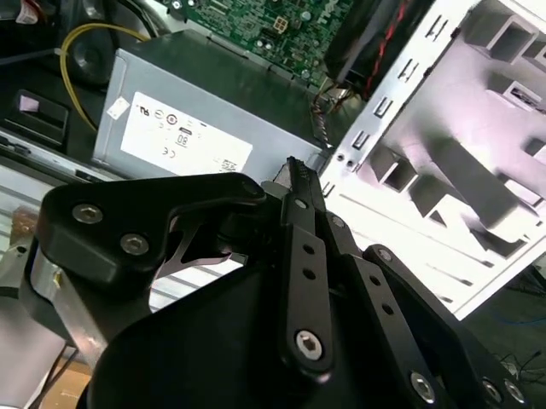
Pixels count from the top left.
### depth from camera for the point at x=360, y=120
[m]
0.191 m

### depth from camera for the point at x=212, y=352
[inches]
2.5 in

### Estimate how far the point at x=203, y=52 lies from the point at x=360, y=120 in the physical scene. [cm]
15.1 cm

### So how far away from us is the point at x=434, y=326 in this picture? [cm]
9.6 cm

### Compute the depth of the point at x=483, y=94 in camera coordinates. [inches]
13.2 in

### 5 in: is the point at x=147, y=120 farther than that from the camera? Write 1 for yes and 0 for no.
1

